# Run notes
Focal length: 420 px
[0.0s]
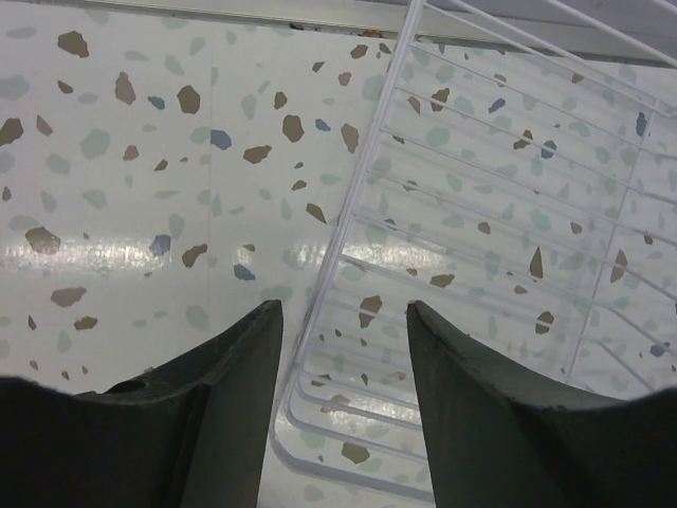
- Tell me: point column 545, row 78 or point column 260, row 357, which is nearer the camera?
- point column 260, row 357
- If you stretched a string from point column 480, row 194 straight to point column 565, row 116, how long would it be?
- 3.8 inches
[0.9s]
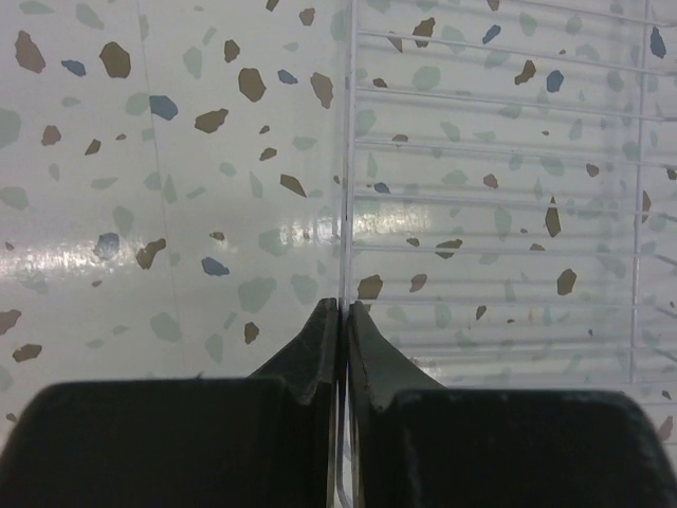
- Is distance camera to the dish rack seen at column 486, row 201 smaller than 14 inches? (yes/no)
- yes
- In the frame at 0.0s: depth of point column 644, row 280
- 13.4 inches
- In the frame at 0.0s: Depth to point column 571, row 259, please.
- 12.9 inches
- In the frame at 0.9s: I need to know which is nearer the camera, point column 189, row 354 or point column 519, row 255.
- point column 189, row 354
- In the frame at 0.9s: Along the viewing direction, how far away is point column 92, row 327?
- 8.8 inches
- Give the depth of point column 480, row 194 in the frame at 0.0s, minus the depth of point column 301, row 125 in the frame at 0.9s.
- 2.8 inches
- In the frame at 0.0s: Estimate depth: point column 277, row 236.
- 11.4 inches
